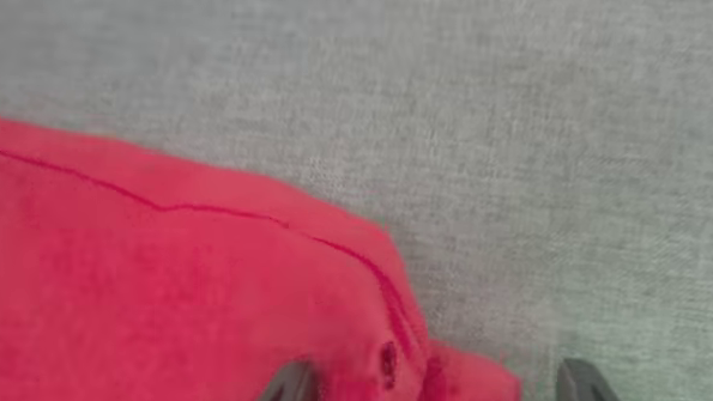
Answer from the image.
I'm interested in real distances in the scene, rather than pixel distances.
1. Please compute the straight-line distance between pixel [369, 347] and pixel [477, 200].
about 4.1 cm
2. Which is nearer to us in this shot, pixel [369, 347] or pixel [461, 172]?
pixel [369, 347]
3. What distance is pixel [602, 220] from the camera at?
about 11.8 cm
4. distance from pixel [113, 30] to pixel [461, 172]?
about 9.7 cm
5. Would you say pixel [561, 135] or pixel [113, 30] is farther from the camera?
pixel [113, 30]
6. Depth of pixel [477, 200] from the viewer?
about 12.5 cm
